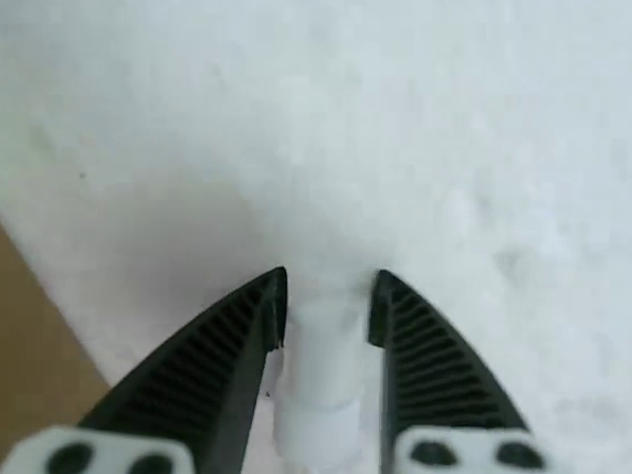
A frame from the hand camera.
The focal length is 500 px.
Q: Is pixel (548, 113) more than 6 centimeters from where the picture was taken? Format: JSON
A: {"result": true}
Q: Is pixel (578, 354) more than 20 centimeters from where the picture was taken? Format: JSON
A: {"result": false}
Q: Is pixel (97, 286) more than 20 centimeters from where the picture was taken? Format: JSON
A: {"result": false}
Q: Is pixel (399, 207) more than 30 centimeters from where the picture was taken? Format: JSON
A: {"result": false}
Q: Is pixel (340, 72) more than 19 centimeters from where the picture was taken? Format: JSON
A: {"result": false}
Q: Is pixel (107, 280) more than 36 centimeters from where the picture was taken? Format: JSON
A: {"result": false}
